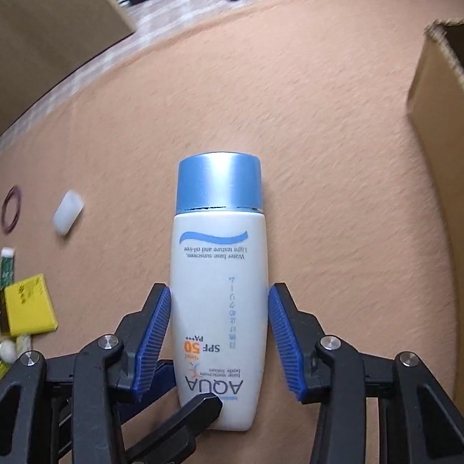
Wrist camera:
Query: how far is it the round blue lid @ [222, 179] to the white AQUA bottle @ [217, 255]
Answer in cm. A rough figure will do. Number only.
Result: 3
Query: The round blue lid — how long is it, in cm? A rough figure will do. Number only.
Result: 4
